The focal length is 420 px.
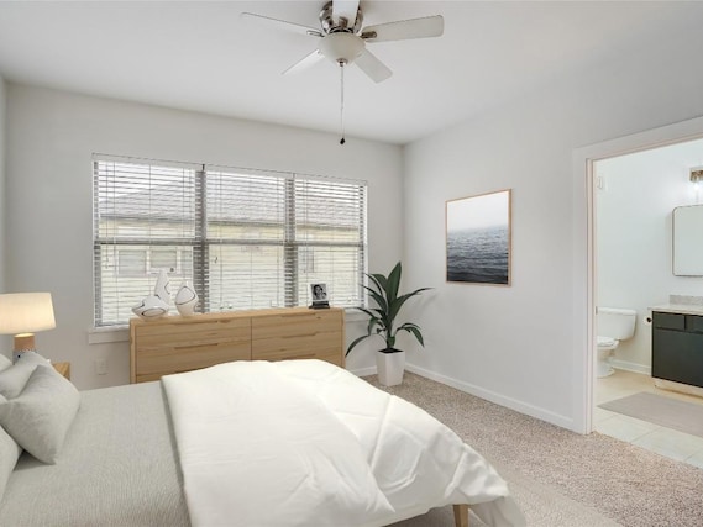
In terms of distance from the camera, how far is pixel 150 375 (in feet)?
10.4

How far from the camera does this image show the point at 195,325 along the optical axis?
3.32 m

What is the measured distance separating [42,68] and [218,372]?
7.82 feet

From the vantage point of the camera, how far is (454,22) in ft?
7.62

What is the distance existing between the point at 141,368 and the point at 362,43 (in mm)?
2699

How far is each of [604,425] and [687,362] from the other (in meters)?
1.29

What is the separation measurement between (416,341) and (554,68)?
2869 mm

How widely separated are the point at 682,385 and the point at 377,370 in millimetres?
2796

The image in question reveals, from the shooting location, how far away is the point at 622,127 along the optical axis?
109 inches

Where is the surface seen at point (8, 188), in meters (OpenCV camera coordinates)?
(-2.51, -0.55, 3.03)

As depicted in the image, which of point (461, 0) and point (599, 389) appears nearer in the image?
point (461, 0)

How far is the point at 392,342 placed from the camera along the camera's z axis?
4.23 meters

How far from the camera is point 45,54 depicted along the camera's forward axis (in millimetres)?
2628

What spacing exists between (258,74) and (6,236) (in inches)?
86.0

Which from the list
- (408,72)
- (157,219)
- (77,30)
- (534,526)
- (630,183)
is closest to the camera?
(534,526)

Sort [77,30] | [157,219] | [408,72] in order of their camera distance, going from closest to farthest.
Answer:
[77,30], [408,72], [157,219]

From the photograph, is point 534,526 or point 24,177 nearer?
point 534,526

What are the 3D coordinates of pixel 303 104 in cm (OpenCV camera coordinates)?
(-40, -133, 350)

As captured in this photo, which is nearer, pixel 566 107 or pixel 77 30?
pixel 77 30

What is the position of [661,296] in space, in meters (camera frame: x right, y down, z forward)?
(3.26, 0.35, 4.45)

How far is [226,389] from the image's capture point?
2.08 metres

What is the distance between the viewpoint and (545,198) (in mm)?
3277

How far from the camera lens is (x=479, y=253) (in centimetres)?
384
